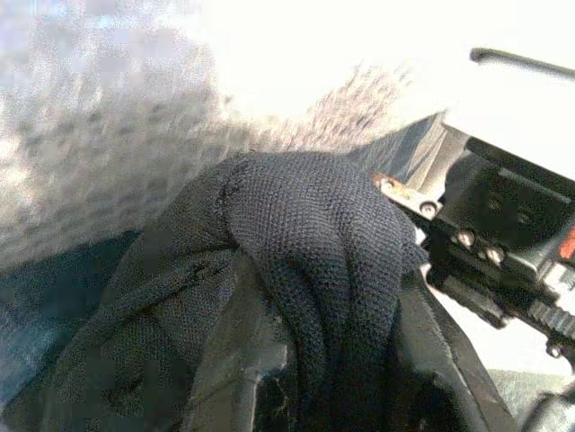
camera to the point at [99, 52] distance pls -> ~7.2 cm.
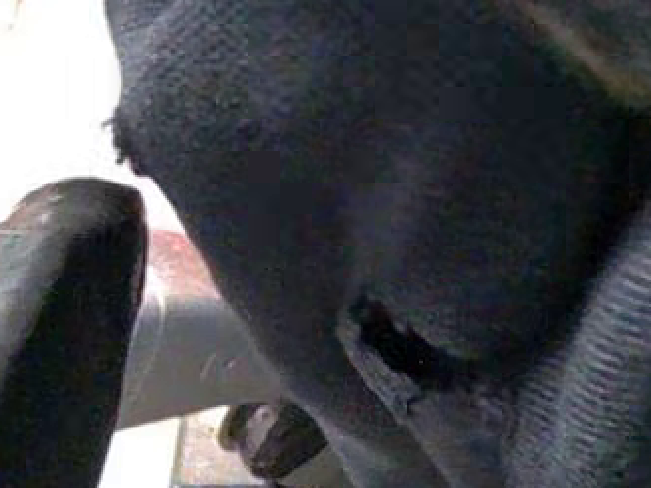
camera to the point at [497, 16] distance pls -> ~6.5 cm.
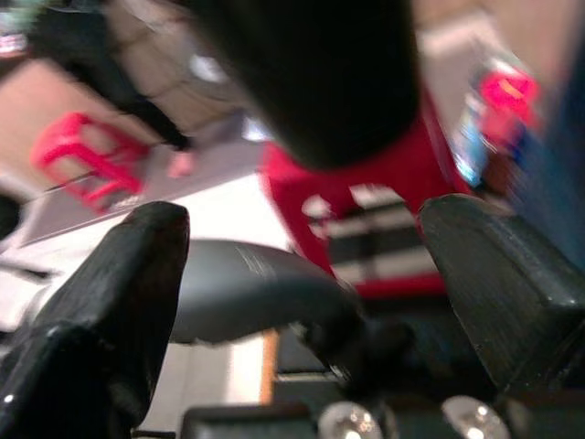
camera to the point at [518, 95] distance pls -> ~82.2 cm.
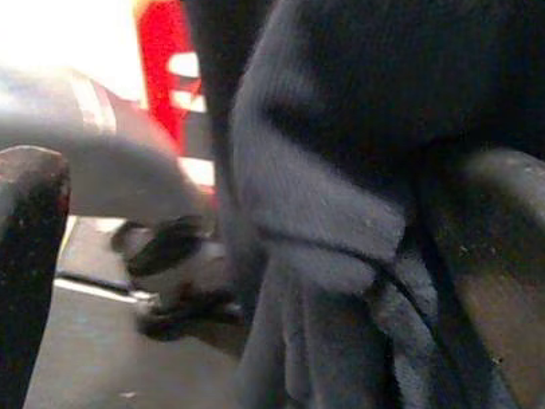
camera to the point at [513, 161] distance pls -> ~8.1 cm.
